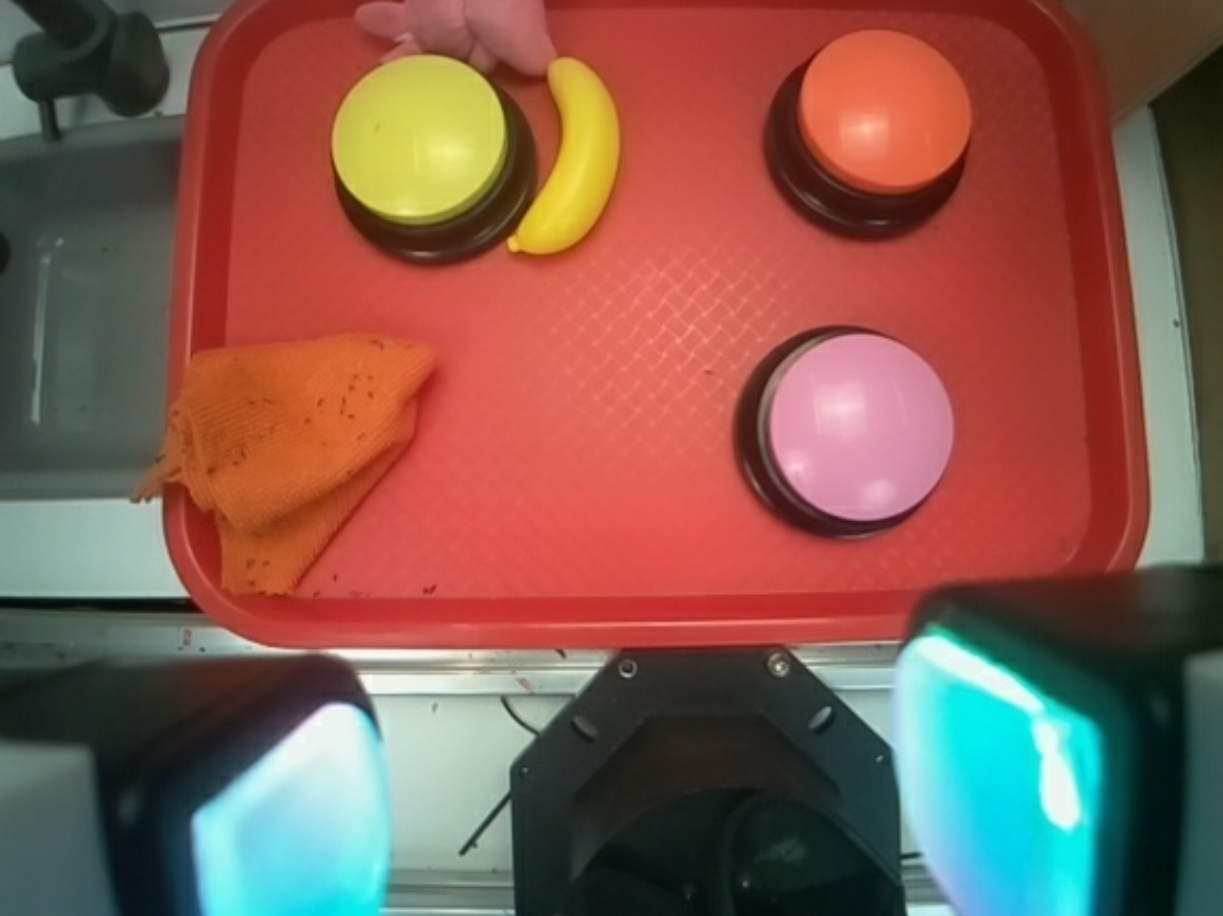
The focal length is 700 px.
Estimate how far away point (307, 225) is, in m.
0.30
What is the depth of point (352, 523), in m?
0.28
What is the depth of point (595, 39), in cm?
30.8
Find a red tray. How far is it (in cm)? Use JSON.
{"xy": [633, 521], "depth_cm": 28.8}
